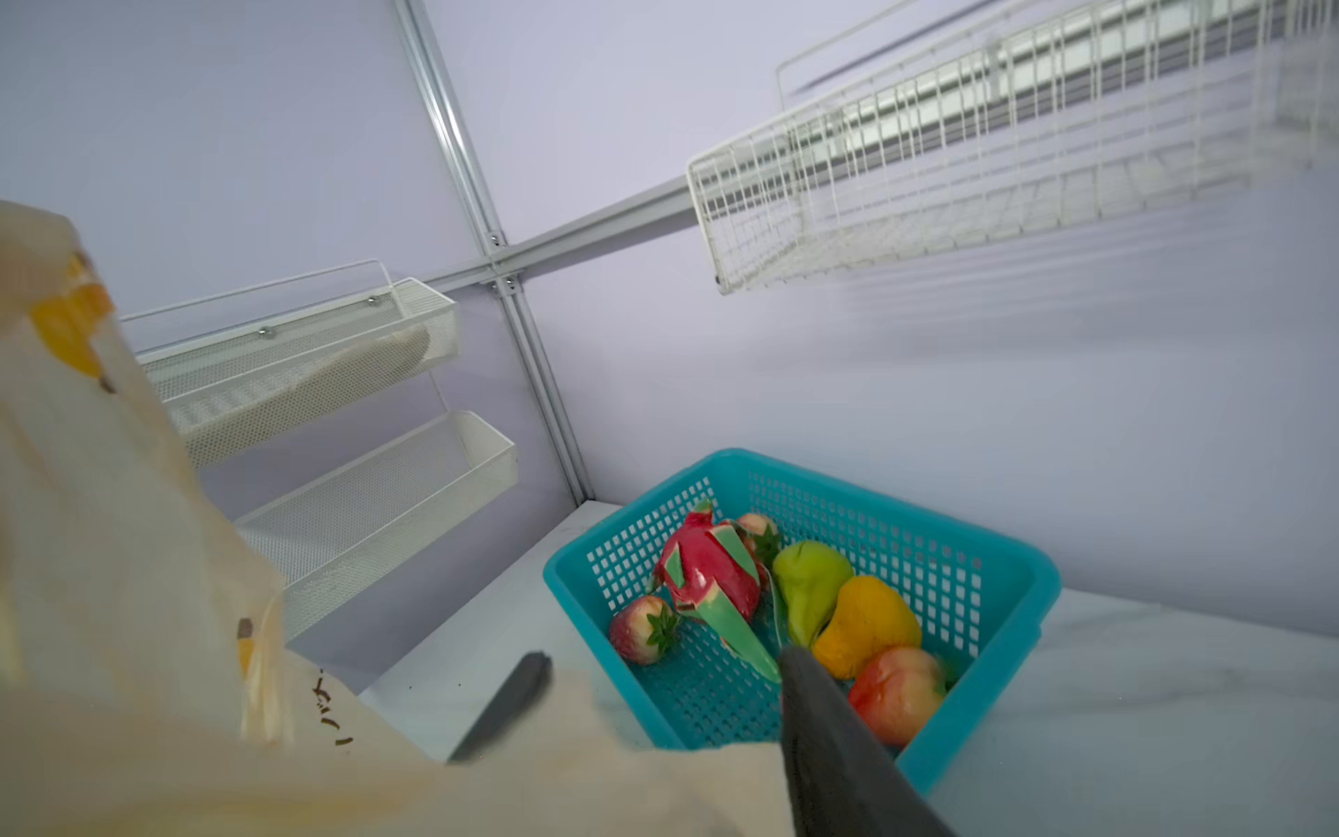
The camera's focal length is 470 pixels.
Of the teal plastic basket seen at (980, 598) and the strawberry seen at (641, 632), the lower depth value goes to the teal plastic basket.
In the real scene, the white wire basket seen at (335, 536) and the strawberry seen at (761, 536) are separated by 19.0 inches, point to point.
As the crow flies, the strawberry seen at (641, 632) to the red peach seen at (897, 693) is 8.4 inches.
